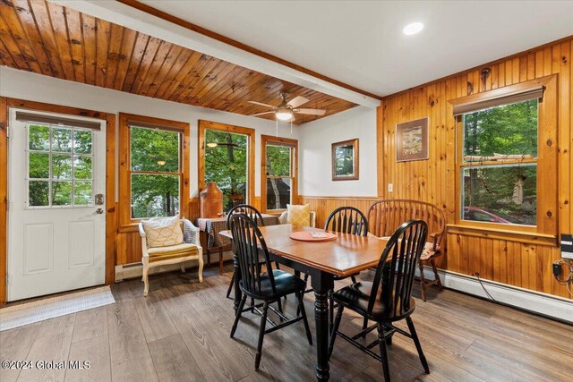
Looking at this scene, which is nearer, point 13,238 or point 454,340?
point 454,340

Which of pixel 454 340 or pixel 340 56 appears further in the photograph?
pixel 340 56

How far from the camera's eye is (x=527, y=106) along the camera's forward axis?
2.66 meters

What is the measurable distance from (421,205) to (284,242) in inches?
88.3

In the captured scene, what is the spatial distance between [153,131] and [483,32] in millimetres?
4099

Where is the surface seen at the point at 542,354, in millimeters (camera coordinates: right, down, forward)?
(1884, 1207, 1890)

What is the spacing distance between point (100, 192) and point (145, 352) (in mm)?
2324

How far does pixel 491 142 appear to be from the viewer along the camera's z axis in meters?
2.92

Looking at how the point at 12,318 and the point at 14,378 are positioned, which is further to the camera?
the point at 12,318

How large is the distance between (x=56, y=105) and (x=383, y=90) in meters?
4.22

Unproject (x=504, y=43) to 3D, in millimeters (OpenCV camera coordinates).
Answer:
(2067, -1401, 2432)

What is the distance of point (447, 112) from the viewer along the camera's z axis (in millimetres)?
3186

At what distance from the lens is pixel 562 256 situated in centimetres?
238

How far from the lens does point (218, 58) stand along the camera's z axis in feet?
8.23

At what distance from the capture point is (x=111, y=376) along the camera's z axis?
170 cm

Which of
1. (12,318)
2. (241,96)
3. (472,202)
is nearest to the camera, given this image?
(12,318)

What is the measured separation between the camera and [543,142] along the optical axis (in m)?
2.51

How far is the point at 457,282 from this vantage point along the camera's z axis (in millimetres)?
3041

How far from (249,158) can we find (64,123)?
2.61 metres

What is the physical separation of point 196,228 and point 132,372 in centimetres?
197

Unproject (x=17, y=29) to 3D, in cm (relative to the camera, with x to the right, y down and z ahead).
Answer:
(-229, -138, 218)

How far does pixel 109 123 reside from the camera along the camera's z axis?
3.43m

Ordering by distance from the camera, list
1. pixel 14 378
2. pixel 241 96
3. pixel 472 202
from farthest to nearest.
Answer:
pixel 241 96
pixel 472 202
pixel 14 378
